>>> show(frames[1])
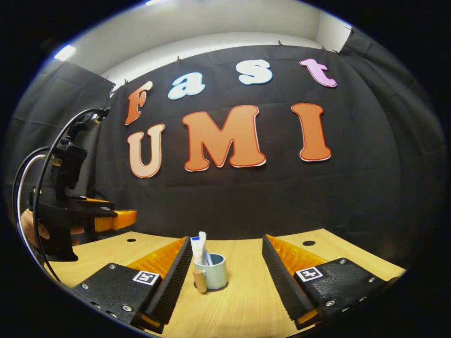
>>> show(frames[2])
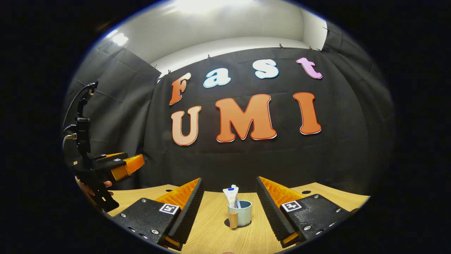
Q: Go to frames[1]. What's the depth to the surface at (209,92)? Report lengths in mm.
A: Its depth is about 692 millimetres.
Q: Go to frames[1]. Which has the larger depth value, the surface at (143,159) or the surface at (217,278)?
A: The surface at (143,159), by depth.
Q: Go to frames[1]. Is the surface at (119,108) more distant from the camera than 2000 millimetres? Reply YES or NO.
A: NO
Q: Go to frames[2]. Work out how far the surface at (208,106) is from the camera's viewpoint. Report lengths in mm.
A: Estimated at 772 millimetres.
